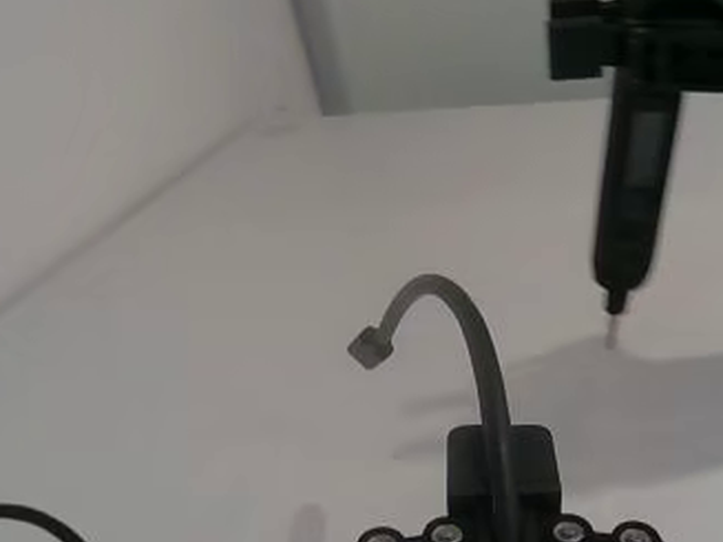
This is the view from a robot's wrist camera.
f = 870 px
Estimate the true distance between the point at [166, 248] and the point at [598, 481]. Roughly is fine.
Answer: roughly 393 millimeters
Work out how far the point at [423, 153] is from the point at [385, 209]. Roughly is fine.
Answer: roughly 93 millimeters
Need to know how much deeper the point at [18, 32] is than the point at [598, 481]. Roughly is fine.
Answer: roughly 284 millimeters
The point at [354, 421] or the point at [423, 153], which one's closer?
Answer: the point at [354, 421]
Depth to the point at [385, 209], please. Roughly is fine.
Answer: roughly 588 millimeters
